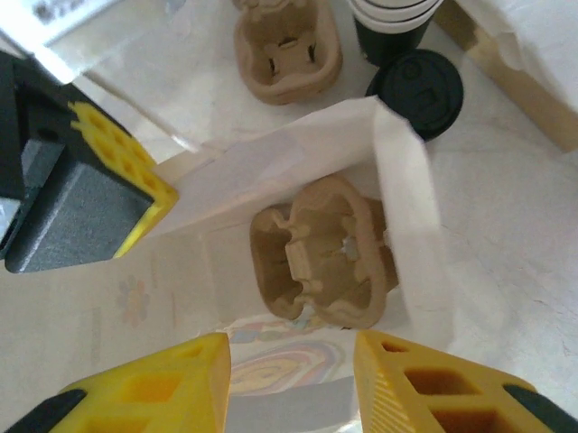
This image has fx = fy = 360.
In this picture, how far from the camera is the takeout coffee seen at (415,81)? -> Roughly 12.9 inches from the viewpoint.
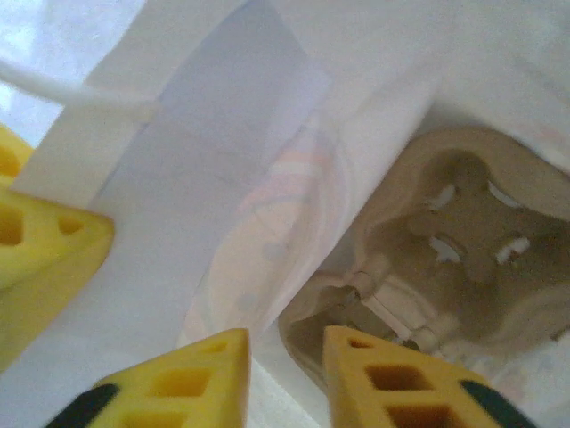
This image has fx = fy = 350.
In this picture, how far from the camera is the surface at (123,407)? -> Roughly 2.3 inches from the viewpoint.
